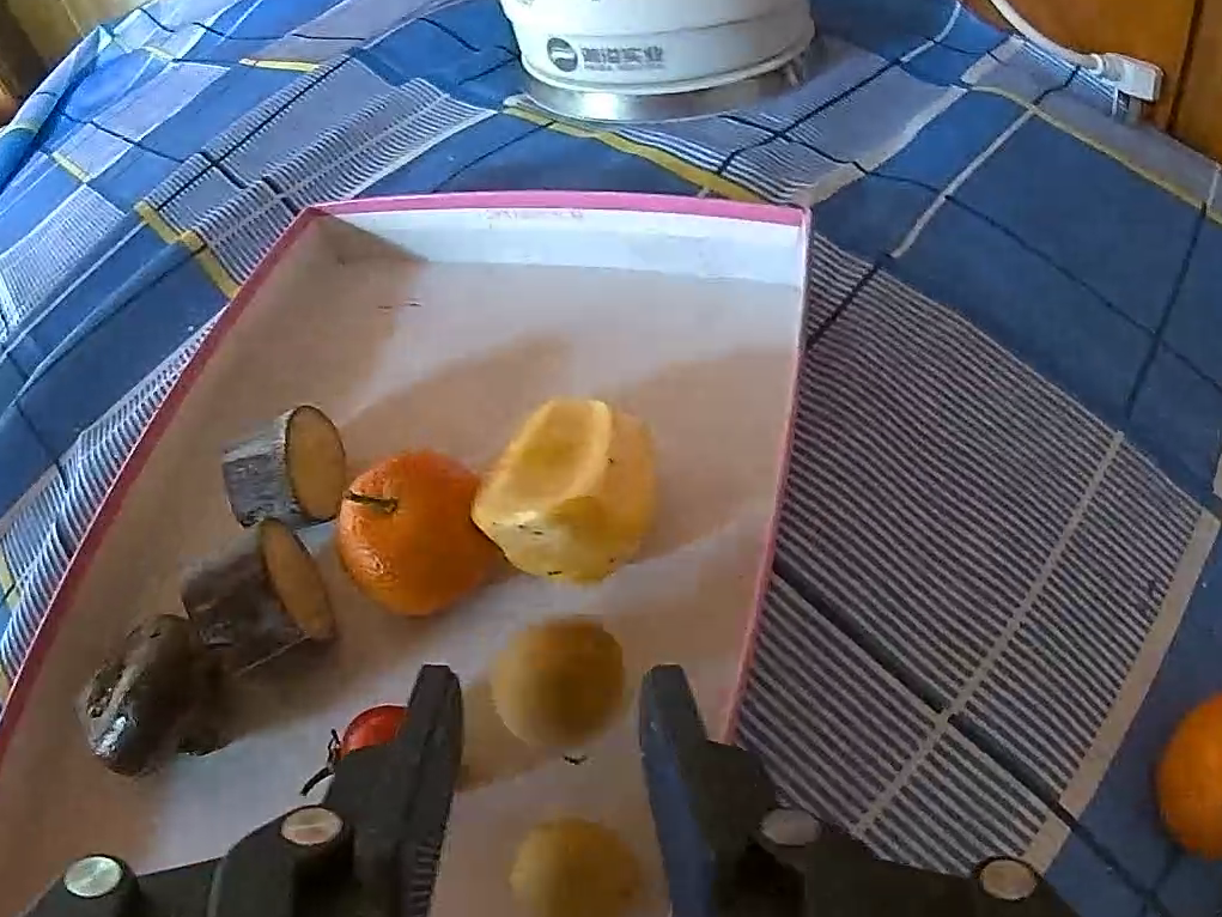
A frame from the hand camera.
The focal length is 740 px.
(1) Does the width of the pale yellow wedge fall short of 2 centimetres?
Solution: No.
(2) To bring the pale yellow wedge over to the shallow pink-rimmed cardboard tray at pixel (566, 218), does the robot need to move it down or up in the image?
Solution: Up.
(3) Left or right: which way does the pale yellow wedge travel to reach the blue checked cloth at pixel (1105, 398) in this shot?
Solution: Right.
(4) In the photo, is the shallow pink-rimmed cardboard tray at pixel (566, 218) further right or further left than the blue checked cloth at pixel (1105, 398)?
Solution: Left.
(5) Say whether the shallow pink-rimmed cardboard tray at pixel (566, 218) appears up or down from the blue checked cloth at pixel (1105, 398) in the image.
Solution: Up.
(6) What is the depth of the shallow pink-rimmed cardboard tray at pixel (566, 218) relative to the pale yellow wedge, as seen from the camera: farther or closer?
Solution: Farther.
